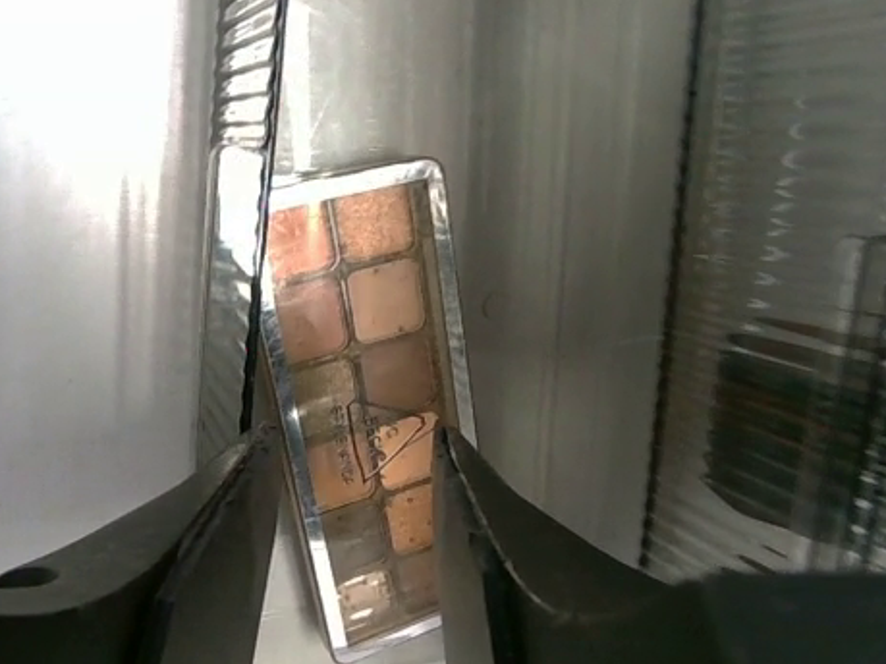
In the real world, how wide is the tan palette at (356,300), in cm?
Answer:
5 centimetres
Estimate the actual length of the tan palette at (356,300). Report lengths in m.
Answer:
0.12 metres
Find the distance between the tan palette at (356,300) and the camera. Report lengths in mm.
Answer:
183 millimetres
